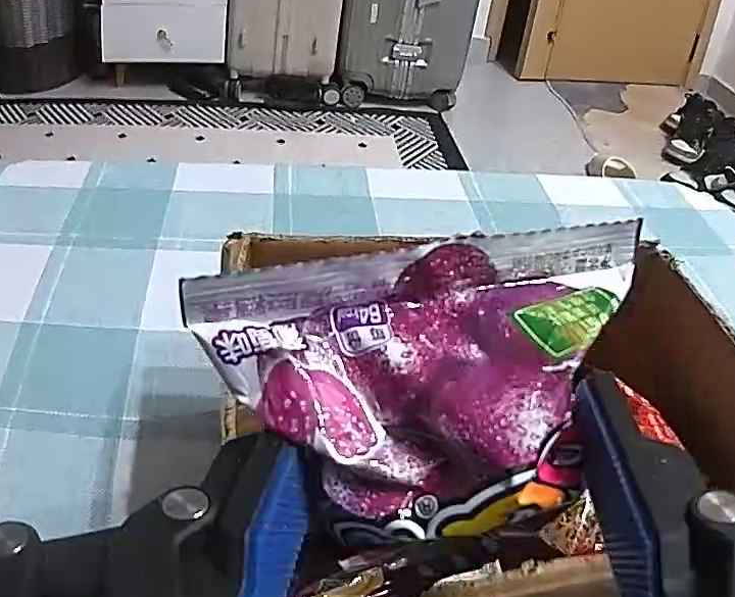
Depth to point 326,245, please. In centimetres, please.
32.6 centimetres
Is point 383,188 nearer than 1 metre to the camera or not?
yes
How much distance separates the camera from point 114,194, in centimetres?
56.7 centimetres
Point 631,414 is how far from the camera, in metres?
0.096 metres
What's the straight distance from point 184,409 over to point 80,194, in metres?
0.285 metres
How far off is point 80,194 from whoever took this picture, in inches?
22.0 inches
